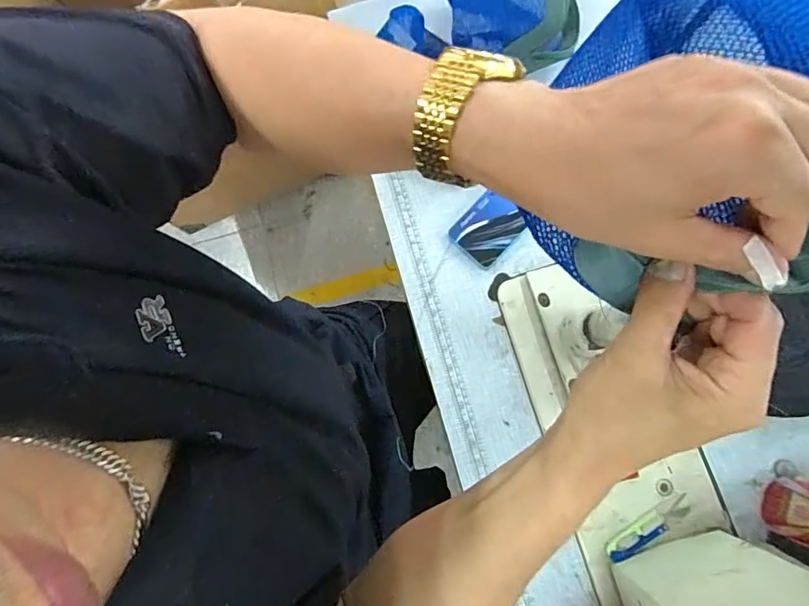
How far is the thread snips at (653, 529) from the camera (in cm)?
58.3
